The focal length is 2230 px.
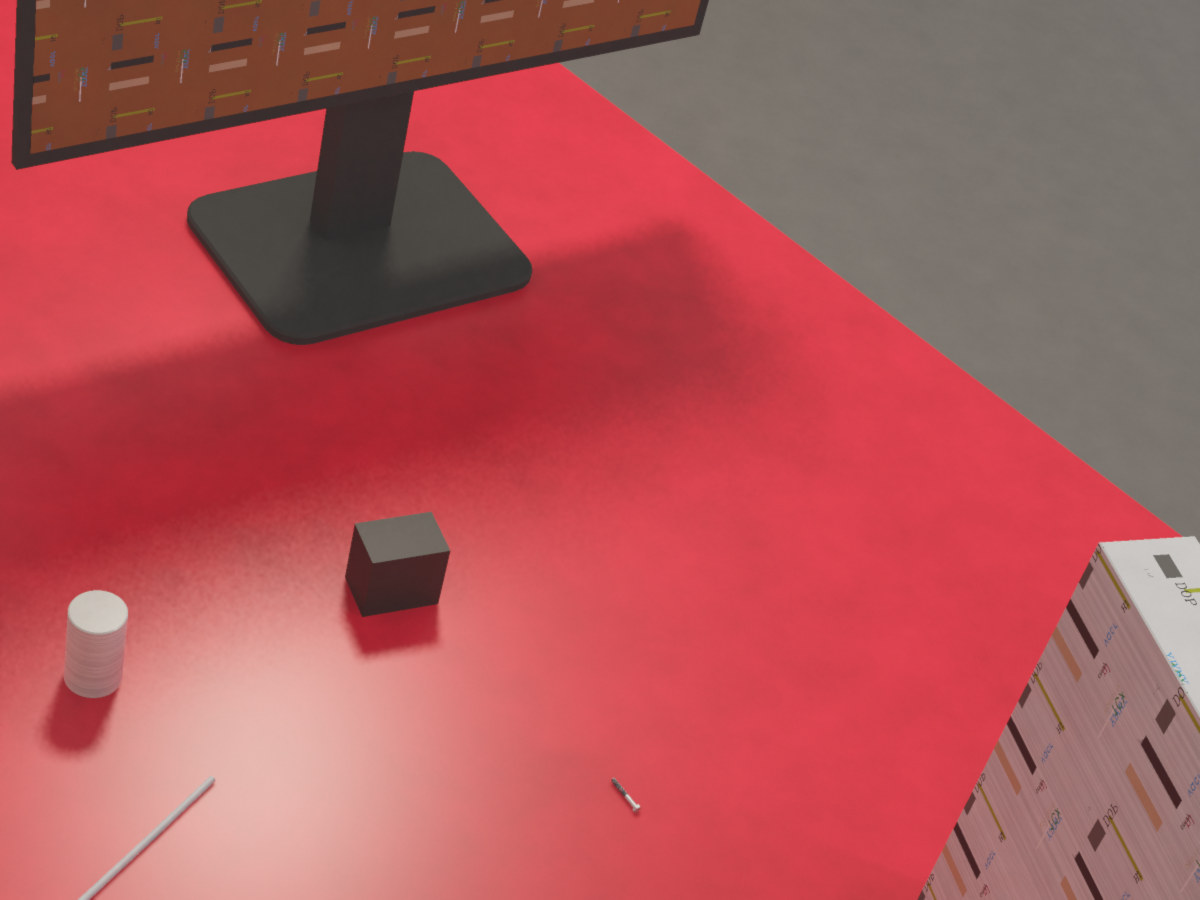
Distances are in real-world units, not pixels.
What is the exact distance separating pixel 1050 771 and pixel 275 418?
1.984 ft

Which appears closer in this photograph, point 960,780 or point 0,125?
point 960,780

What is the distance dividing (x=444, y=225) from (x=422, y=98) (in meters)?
0.18

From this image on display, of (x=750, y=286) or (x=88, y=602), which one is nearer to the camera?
(x=88, y=602)

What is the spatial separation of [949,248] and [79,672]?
2165 millimetres

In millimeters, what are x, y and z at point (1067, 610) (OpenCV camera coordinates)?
(236, 81, 1126)

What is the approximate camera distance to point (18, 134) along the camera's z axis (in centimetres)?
140.1

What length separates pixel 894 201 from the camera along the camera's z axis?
10.862 feet

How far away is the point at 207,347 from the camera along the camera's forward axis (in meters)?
1.54

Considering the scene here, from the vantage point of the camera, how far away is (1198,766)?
1.02 meters

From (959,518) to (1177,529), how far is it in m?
1.41

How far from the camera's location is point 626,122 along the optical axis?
184.8 centimetres

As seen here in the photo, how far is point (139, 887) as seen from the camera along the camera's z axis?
1.22 meters

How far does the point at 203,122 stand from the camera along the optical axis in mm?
1481

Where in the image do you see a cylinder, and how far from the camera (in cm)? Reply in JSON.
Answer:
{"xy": [95, 643], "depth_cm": 127.0}

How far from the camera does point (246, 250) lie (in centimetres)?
161.2

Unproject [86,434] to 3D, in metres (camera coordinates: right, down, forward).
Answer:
(-0.336, -0.010, 1.458)

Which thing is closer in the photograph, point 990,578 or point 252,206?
point 990,578
